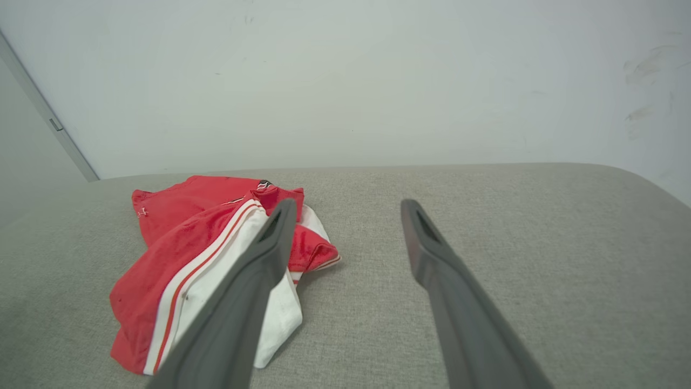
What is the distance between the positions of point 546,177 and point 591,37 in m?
0.296

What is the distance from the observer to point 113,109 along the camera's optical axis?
0.667 metres

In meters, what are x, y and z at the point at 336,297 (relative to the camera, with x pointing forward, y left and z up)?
(0.236, 0.007, -0.095)

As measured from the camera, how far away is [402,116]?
22.00 inches

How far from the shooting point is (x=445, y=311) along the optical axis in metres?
0.069

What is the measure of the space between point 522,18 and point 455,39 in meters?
0.113

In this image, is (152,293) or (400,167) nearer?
(152,293)

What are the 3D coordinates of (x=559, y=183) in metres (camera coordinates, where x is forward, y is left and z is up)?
(0.350, -0.294, 0.011)

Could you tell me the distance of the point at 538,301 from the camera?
214 mm

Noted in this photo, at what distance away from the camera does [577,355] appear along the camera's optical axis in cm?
17.8

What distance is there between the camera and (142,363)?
0.197m

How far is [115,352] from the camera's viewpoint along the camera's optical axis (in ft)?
0.690

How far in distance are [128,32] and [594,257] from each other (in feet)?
2.898

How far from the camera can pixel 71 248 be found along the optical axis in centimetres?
34.4

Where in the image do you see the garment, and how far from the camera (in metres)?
(178, 237), 0.236 metres

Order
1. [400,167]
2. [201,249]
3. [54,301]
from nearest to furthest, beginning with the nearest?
1. [201,249]
2. [54,301]
3. [400,167]

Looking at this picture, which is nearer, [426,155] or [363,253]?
[363,253]

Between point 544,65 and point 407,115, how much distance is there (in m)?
0.260
